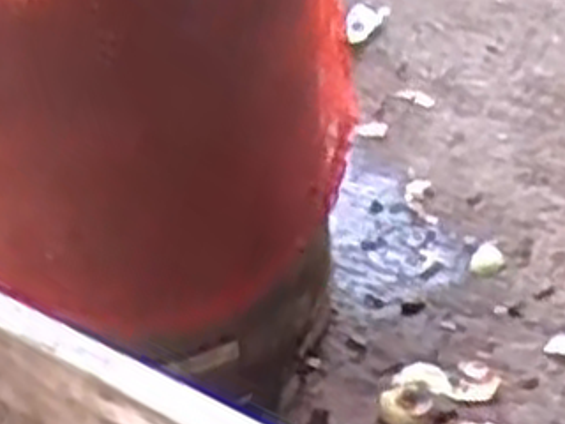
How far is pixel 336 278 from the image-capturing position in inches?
40.24

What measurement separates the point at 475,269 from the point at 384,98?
0.768 ft

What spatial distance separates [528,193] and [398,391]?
0.240 m

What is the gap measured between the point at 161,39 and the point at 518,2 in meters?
0.659

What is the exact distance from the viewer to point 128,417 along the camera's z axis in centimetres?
57.2

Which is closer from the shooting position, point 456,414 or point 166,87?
point 166,87

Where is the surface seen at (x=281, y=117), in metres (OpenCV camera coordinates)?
(0.000, -0.061, 0.847)

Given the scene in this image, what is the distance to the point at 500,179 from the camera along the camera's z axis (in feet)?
3.571

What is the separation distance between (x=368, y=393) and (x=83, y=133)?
29.9cm

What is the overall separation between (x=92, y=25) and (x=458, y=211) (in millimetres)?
445

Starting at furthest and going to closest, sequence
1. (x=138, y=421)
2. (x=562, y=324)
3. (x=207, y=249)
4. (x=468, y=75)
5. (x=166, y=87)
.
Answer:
1. (x=468, y=75)
2. (x=562, y=324)
3. (x=207, y=249)
4. (x=166, y=87)
5. (x=138, y=421)

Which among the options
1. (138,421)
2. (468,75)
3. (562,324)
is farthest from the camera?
(468,75)

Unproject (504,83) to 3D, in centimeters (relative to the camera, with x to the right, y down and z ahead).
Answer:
(20.3, -11.7, 119.0)

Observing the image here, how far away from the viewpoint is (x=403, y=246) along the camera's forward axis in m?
1.037

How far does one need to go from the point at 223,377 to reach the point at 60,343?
334 mm

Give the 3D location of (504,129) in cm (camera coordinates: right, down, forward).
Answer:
(19.5, -7.2, 114.4)

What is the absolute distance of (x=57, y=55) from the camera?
0.714 meters

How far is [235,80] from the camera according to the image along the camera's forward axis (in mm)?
782

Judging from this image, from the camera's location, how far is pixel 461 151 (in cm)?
111.9

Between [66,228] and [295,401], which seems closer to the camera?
[66,228]

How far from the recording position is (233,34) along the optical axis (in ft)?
2.479

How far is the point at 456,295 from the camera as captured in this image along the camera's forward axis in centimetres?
99.1

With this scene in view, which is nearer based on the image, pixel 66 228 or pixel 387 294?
pixel 66 228
